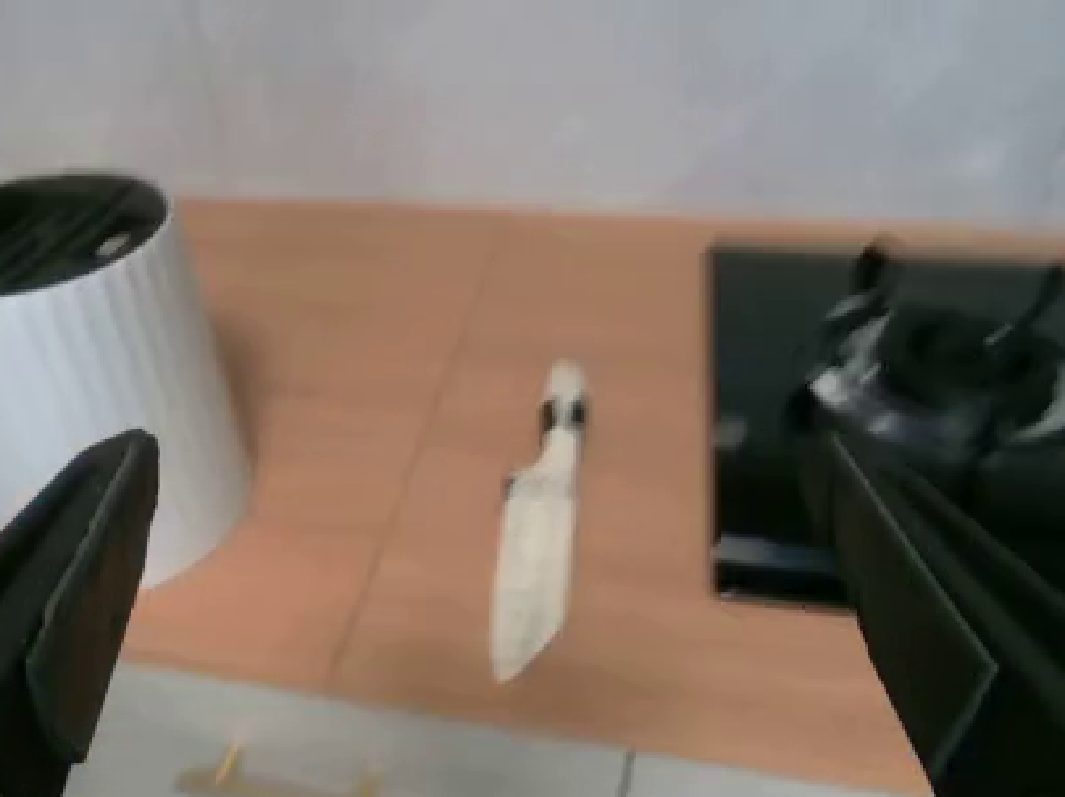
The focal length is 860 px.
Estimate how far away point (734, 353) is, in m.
0.622
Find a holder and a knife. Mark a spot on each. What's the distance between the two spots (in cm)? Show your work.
Holder: pixel (69, 356), depth ~ 39.3 cm
Knife: pixel (537, 527), depth ~ 49.5 cm
Gap across the image ~ 24.3 cm
Depth gap = 49.5 - 39.3 = 10.2 cm
Total distance = sqrt(gap across the image**2 + depth gap**2) = sqrt(24.3**2 + 10.2**2) = 26.4 cm
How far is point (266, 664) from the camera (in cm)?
45.4
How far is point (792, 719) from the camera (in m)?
0.413
